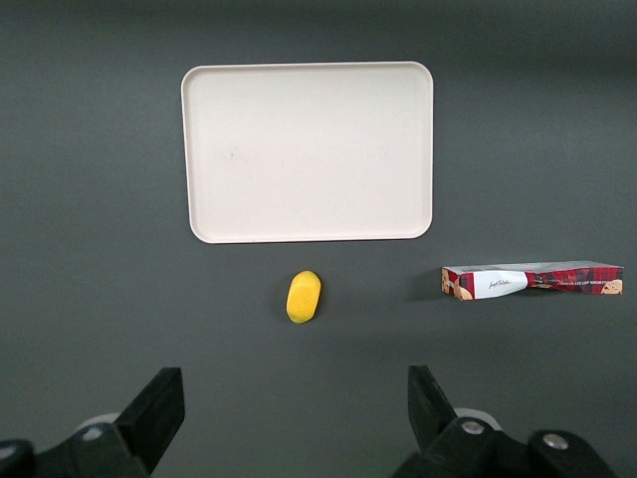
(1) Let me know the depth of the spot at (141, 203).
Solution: 24.1 in
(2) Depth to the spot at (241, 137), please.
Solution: 23.6 in
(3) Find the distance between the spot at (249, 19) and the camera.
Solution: 22.7 in
